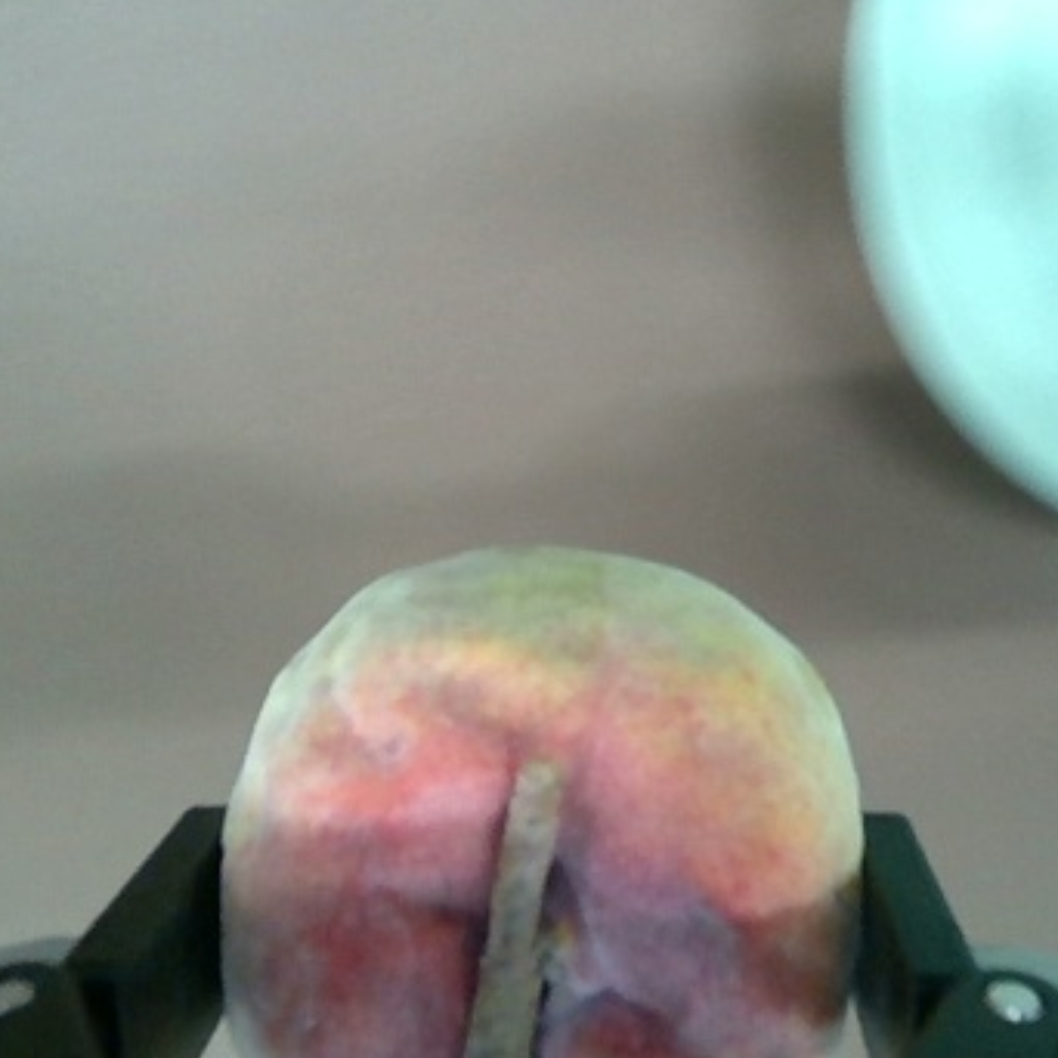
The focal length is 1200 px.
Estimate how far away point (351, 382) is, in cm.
28.7
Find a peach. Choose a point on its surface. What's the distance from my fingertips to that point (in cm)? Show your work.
Where the fingertips would meet: pixel (557, 855), depth: about 16.4 cm
Peach: pixel (694, 938), depth: about 12.1 cm
Forward = object depth - fingertip depth = 12.1 - 16.4 = -4.3 cm
Right of the fingertips: about 1.7 cm
Down from the fingertips: about -0.7 cm
Distance = sqrt(forward^2 + right^2 + down^2) = sqrt((-4.3)^2 + 1.7^2 + (-0.7)^2) = 4.7 cm
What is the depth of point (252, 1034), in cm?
12.7
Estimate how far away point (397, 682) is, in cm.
12.7
